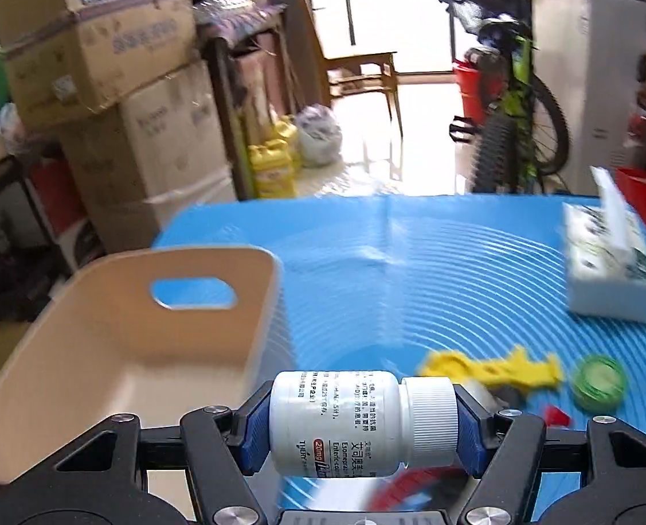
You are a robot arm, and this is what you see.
[request] For this image, determine the depth of the white pill bottle @ (345, 423). Reply in plain English.
[reply] 4.3 in or so.
[request] What's the depth of the surface at (269, 217) in this frame? Reply in plain English.
[reply] Around 23.6 in.
[request] Can you tell how far the surface at (195, 62) is from the camera? Reply in plain English.
[reply] Around 42.5 in.
[request] is the camera less than 7 in away from the surface at (362, 482)
[reply] no
[request] Estimate how far from the lens the surface at (327, 171) is. Reply in plain English.
[reply] 71.7 in or so.
